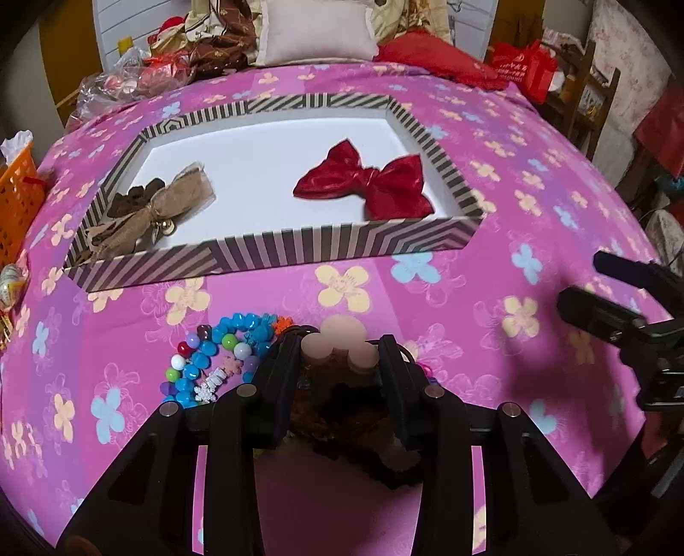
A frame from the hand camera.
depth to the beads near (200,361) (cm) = 13
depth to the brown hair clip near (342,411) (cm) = 12
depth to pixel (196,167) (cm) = 19
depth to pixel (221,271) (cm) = 16
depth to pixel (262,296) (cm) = 16
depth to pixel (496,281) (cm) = 18
